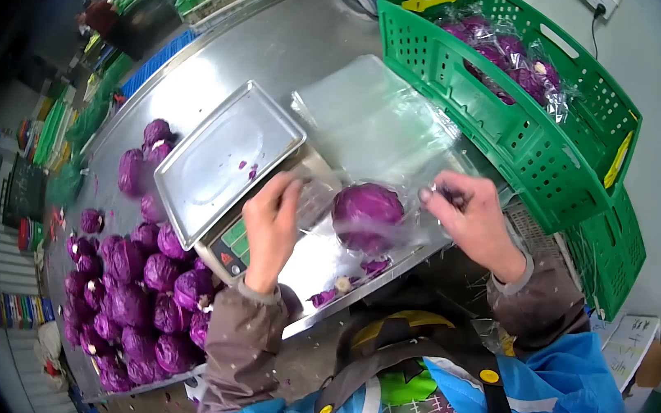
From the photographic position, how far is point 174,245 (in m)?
0.50

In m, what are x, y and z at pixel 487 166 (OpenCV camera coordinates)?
(0.355, -0.095, 0.487)

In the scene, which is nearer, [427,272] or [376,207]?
[376,207]

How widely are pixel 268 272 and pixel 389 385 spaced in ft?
0.62

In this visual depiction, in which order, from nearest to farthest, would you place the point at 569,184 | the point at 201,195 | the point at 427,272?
the point at 569,184 → the point at 201,195 → the point at 427,272

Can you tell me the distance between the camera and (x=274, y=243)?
10.07 inches

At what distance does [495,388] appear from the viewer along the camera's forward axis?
16.1 centimetres

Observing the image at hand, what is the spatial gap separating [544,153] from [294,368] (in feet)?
4.65

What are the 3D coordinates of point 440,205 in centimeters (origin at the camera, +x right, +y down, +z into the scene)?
(9.6, -0.2, 20.7)

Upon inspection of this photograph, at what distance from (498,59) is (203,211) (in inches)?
29.20

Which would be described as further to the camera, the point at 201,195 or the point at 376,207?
the point at 201,195

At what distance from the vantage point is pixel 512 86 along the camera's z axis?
0.936 ft

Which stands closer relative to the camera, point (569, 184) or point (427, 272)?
point (569, 184)

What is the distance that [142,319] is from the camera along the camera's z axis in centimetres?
43.6

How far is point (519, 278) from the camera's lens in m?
0.19

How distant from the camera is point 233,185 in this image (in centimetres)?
47.3

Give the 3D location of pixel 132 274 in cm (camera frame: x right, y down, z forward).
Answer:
(-48.5, 15.8, 45.4)

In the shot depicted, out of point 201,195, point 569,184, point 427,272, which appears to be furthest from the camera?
point 427,272

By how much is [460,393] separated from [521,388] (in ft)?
0.23

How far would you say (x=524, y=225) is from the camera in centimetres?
79.8

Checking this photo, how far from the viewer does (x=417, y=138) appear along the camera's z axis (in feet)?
1.75

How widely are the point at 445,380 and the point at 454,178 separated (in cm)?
20.5

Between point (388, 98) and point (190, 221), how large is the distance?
53.6cm
